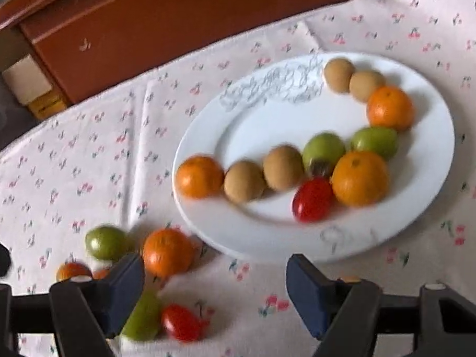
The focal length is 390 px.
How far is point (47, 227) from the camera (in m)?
0.333
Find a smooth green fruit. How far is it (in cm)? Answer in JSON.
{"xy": [106, 242], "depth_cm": 26.2}
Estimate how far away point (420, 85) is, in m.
0.254
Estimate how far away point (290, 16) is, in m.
0.409
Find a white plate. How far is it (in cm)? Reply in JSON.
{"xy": [283, 102], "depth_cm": 31.5}
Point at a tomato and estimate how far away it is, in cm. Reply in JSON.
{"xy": [312, 199], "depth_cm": 22.1}
